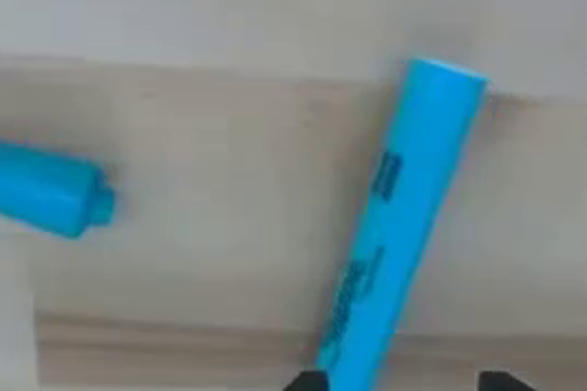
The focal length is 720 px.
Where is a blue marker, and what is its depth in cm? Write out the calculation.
Pixel: (378, 266)
Opposite edges: (346, 262), (411, 284)
Span in pixels = √((411 - 346)² + (284 - 262)²) = 69 px
Real span ≈ 1.6 cm
Distance = focal length × real span / span in pixels = 720 × 1.6 / 69 = 16.7 cm
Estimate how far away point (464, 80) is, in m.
0.153
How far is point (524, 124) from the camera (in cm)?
17.3
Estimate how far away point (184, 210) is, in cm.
17.6
